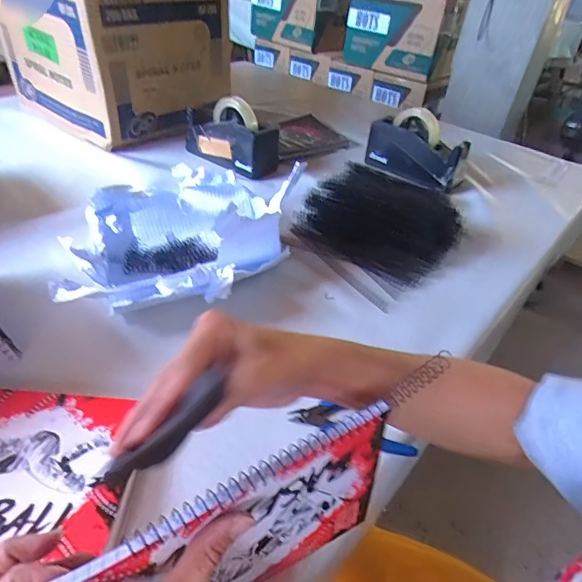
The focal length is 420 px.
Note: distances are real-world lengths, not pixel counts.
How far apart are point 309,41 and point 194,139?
4.352 ft

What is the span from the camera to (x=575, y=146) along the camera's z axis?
5.762ft

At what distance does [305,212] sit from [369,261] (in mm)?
143

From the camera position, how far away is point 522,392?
33.0cm

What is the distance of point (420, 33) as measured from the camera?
4.936ft

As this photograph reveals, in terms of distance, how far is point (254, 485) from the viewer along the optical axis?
226 mm

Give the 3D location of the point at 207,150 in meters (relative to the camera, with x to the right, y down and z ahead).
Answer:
(-0.167, -0.280, 0.835)

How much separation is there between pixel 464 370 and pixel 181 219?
0.46 metres

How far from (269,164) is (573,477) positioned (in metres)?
0.71

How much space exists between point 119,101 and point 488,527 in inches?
51.10

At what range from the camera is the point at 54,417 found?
1.273ft

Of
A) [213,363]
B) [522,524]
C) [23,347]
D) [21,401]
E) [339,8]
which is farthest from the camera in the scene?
[339,8]

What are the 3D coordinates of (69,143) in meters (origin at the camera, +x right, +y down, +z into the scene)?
(-0.459, -0.305, 0.868)

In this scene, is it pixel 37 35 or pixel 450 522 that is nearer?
pixel 37 35

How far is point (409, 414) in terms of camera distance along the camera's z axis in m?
0.30

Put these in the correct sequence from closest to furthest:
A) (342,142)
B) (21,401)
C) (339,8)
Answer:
(21,401)
(342,142)
(339,8)

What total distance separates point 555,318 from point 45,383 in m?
1.89

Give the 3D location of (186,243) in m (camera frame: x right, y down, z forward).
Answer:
(-0.153, -0.070, 0.613)

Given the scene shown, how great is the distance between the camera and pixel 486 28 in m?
1.24

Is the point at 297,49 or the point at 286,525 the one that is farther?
the point at 297,49

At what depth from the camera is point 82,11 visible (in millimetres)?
693

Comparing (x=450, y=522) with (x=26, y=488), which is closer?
(x=26, y=488)

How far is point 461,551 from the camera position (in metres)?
1.08
